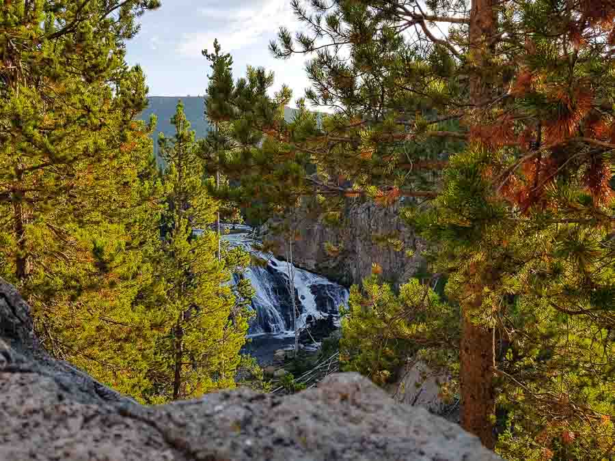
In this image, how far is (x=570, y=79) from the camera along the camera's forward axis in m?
2.06

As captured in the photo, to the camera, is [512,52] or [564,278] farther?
[512,52]

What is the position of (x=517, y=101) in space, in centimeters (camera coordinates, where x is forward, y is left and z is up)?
(238, -129, 79)

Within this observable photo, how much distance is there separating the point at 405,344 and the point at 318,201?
605cm

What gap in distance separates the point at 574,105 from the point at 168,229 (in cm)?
1491

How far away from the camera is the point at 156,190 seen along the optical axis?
10.7m

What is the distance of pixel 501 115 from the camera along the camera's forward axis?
112 inches

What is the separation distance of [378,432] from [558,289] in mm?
2806

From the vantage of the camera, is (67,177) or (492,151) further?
(67,177)

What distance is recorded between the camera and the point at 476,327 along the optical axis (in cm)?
432

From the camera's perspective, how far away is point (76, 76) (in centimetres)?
624

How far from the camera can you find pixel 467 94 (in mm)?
5277

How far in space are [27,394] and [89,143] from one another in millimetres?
5256

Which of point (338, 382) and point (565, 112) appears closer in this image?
point (338, 382)

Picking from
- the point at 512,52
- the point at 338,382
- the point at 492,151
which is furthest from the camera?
the point at 512,52

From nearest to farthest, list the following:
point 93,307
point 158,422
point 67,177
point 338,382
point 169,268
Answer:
point 158,422
point 338,382
point 67,177
point 93,307
point 169,268

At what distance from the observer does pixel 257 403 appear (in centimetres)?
108

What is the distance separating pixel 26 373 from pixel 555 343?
16.5ft

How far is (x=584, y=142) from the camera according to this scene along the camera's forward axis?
7.80 ft

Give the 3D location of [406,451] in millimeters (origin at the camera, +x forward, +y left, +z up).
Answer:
(956, -243, -544)

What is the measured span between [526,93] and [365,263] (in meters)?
23.7

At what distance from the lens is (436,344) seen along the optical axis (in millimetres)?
5285

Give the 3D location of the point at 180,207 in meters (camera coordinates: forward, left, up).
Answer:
(12.48, 4.09, 0.75)
